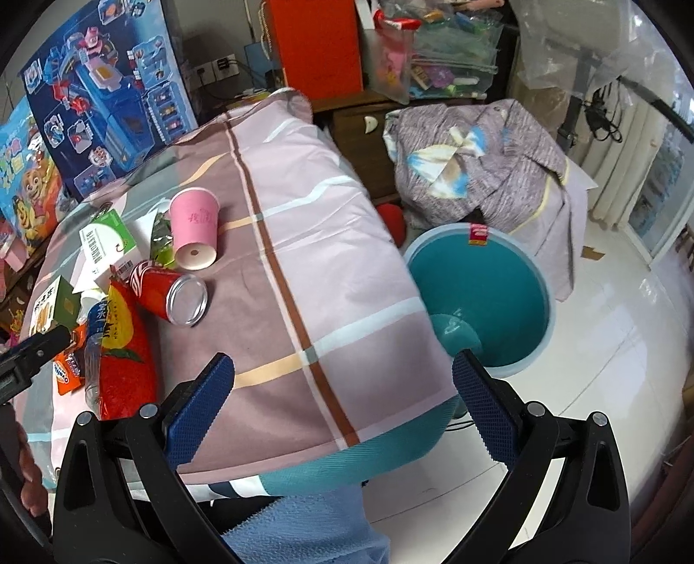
Depth estimate for the pink cup located at (195,226), please. Measure in centimeters. -> The depth is 26.4 centimeters.
Compute the norm of the vector from point (554,385) to the pink cup located at (195,226). Measure in centimeters. -> 94.7 centimeters
Estimate the true distance between point (243,452) and point (538,384). Measure in centimeters. -> Best guess: 79.9 centimeters.
Let me know the depth of point (478,122). Measure in centimeters. -> Somewhere near 36.1 centimeters.
how much farther is point (554,385) compared to point (143,338)
Measure in centimeters. -> Point (554,385) is farther by 35.8 centimeters.
Find the depth of point (222,187). Measure in centimeters. -> Its depth is about 39.3 centimeters.
If you measured straight from point (478,122) to point (222,187) with a ruler, what would you get, in centimeters? -> Estimated: 45.2 centimeters.
Please tell me the depth of point (538,384) as seen from the camera. Measure in centimeters. -> About 59.0 centimeters from the camera.
